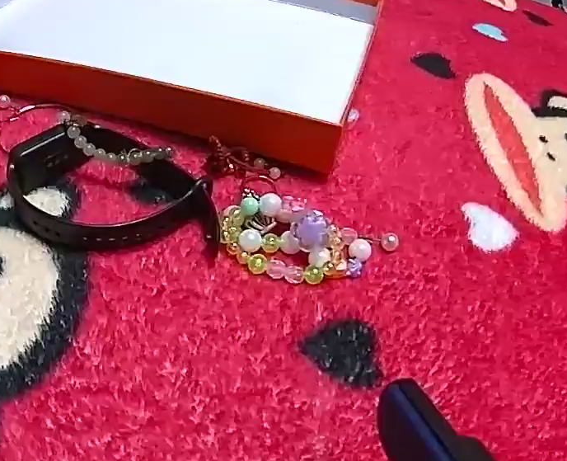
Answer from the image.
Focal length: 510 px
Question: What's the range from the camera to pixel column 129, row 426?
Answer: About 0.152 meters.

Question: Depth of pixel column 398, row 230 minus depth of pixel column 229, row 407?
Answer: Pixel column 398, row 230 is farther by 0.070 meters.

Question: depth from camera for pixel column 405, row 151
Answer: Its depth is about 0.273 meters.

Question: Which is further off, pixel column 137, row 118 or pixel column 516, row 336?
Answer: Pixel column 137, row 118, it's more distant.

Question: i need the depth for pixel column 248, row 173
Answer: Maybe 0.244 meters.

